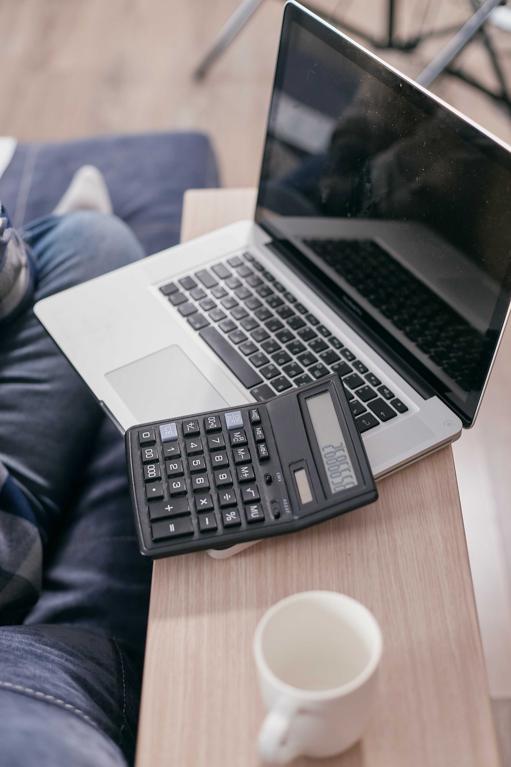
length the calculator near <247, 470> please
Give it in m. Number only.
0.184

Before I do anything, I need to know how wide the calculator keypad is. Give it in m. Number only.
0.107

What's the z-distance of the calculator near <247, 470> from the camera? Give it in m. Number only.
0.638

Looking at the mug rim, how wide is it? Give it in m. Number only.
0.077

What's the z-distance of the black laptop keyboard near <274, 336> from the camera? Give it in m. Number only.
0.760

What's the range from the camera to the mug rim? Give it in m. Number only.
0.513

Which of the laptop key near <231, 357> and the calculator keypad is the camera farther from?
laptop key

